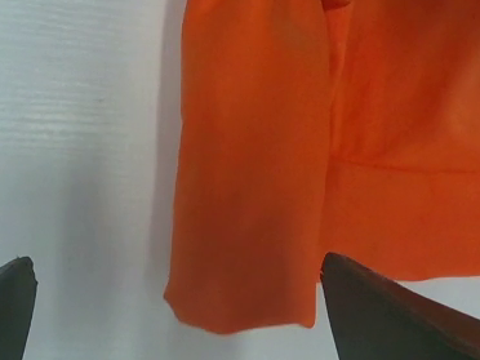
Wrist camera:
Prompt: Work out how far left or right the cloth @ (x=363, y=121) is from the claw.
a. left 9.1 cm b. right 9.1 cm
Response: b. right 9.1 cm

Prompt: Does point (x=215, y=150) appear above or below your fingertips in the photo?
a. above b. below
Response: a. above

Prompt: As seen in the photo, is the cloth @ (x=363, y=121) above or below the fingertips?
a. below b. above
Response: b. above

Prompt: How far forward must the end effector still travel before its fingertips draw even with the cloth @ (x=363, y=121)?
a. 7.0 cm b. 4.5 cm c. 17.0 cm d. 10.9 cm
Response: d. 10.9 cm

